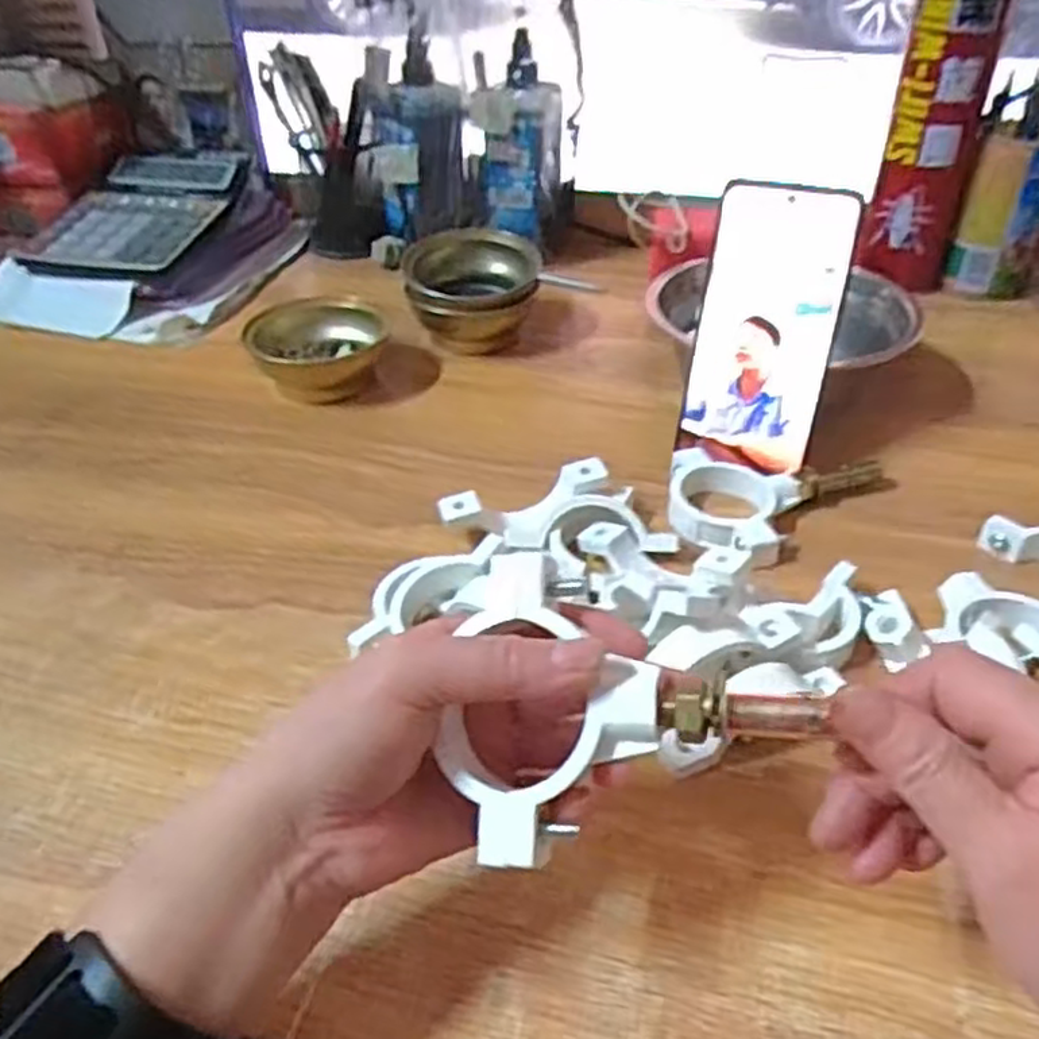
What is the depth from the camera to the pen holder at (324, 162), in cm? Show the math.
Opposite edges: (282, 42), (352, 259)
Physical size parallel to the image plane ≈ 20.4 cm
Apparent size = √((352 − 282)² + (259 − 42)²) = 228 px
Focal length ≈ 870 px
Depth = focal length × physical size / apparent size = 870 × 20.4 / 228 = 77.8 cm
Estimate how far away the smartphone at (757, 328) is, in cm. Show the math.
Opposite edges: (796, 184), (738, 462)
Physical size parallel to the image plane ≈ 15.9 cm
Apparent size = √((796 − 738)² + (462 − 184)²) = 284 px
Depth = focal length × physical size / apparent size = 870 × 15.9 / 284 = 48.7 cm
